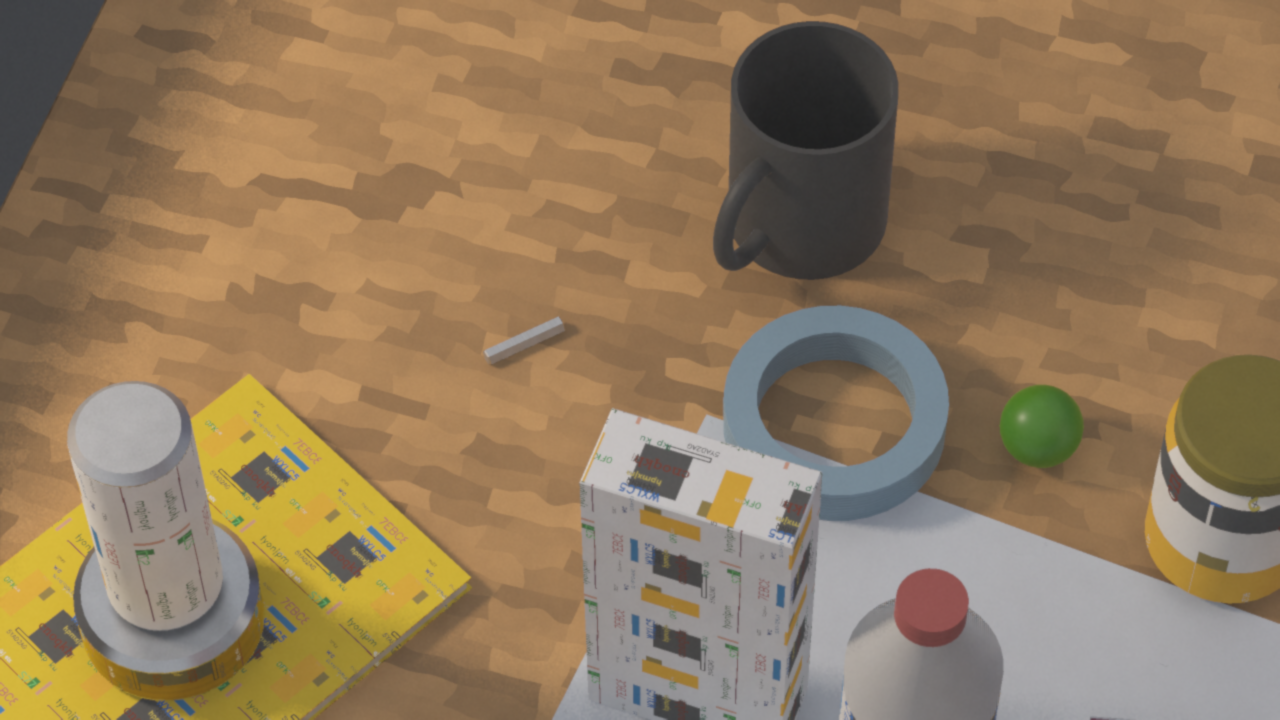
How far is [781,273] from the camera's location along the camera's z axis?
176.4 cm

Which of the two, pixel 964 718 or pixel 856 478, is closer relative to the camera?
pixel 964 718

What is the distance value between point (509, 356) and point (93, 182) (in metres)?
0.238

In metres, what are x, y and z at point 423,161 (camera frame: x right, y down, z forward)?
(-0.110, -0.101, 1.806)

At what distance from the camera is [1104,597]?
166.1 centimetres

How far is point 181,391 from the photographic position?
5.677ft

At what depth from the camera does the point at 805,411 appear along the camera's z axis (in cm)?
172.2

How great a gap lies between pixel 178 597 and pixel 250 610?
45mm

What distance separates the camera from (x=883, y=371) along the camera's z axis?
5.666 feet

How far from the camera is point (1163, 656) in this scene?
5.394 ft

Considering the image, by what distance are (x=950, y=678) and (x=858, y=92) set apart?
38.3 centimetres

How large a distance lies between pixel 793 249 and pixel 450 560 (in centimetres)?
23.5

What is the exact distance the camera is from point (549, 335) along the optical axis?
174.1 centimetres

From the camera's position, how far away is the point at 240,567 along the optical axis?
5.328 feet

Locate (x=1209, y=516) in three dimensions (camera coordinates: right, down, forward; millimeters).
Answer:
(256, 70, 1596)

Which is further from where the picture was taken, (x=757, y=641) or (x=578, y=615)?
(x=578, y=615)

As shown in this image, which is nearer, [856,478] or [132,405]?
[132,405]

